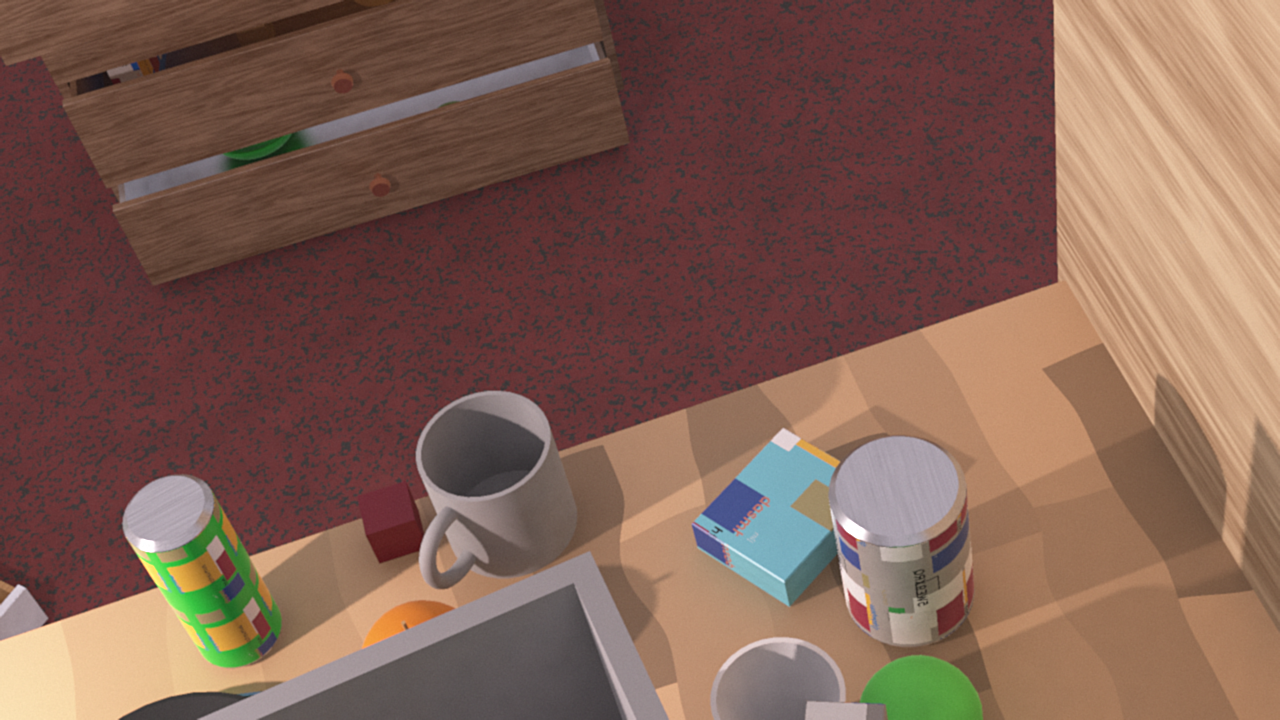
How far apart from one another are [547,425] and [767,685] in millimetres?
209

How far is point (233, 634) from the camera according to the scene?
3.857ft

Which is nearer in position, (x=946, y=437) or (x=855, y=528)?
(x=855, y=528)

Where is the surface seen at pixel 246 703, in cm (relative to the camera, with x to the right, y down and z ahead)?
(-18.2, 15.9, 92.3)

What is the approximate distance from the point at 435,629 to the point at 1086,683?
38.6 cm

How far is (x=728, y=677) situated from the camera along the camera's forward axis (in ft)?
3.468

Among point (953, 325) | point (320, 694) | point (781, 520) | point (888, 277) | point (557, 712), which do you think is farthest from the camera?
point (888, 277)

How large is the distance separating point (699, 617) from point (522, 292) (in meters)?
1.433

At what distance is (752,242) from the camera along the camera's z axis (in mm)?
2560

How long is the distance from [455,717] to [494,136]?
1.721 metres

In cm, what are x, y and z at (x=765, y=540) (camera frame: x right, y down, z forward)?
(7.3, 10.5, 116.6)

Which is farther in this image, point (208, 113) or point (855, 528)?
point (208, 113)

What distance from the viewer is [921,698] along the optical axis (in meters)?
1.040

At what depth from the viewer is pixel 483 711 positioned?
0.980 metres

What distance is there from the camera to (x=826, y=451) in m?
1.233

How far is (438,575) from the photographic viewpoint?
3.839ft

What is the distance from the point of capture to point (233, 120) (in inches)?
99.93
